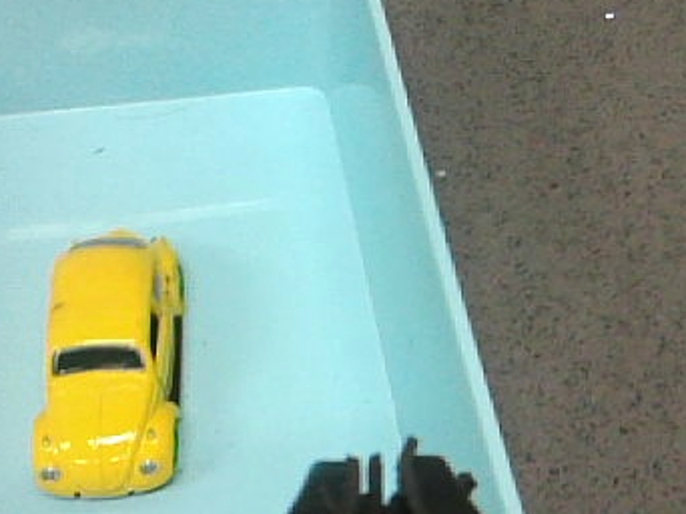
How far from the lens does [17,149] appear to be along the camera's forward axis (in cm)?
42.8

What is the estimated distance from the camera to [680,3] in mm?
492

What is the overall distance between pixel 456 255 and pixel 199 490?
13.9 centimetres

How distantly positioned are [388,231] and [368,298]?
0.168 feet

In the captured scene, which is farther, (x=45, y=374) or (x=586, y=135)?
(x=586, y=135)

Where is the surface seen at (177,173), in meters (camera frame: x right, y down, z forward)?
(-0.070, -0.035, 0.422)

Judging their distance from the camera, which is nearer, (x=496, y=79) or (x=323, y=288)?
(x=323, y=288)

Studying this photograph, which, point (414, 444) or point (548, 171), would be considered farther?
point (548, 171)

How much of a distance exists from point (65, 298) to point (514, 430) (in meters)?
0.16

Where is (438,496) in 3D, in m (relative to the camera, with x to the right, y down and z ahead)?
(0.011, 0.026, 0.108)

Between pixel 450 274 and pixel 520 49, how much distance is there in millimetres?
237

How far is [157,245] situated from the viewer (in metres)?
0.37

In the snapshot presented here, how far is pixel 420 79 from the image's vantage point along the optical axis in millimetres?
462

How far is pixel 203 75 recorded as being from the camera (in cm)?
43.7

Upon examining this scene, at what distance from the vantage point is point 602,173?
426mm

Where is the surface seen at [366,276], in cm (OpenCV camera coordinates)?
(0.9, 0.8, 38.9)

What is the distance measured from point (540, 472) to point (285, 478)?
0.293ft

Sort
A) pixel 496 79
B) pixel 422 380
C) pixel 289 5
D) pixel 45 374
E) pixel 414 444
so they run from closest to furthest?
pixel 422 380 → pixel 414 444 → pixel 45 374 → pixel 289 5 → pixel 496 79

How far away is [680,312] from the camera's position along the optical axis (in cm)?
38.2

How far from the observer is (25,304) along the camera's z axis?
0.38 m

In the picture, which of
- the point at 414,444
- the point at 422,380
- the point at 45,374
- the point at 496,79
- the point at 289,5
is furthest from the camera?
the point at 496,79

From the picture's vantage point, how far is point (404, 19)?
1.593 feet

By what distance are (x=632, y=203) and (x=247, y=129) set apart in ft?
0.56
